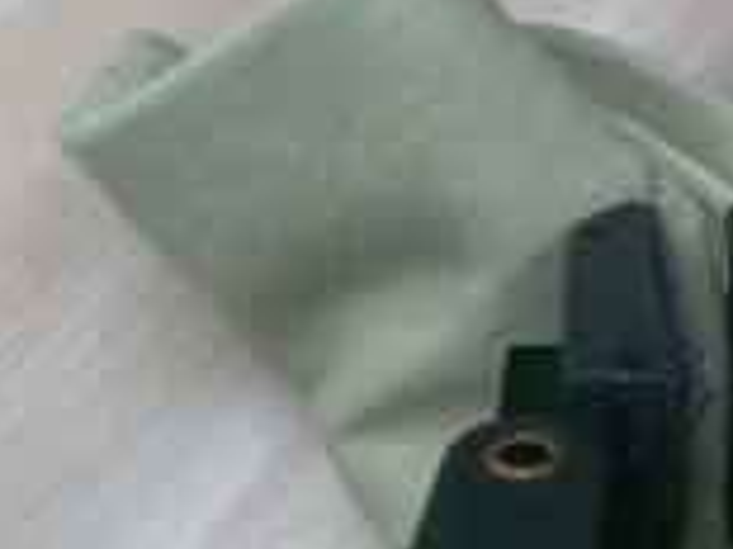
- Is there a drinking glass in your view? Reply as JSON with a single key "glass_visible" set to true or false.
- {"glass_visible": false}
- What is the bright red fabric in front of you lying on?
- The fabric is light green; it's on a wood-grain surface.
- Find the distance between the cloth seen at (319, 168) and the camera.
- ~9.4 centimeters
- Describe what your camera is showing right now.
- A folded piece of pale green, finely ribbed fabric lies on a light surface with a wood-like grain. Dark gripper parts, one with a brass-coloured ring around a hole, come in at the lower right over the fabric. The image is rather blurry.
- Tell me the distance between the camera and pixel (139, 291).
- ~14.8 centimeters
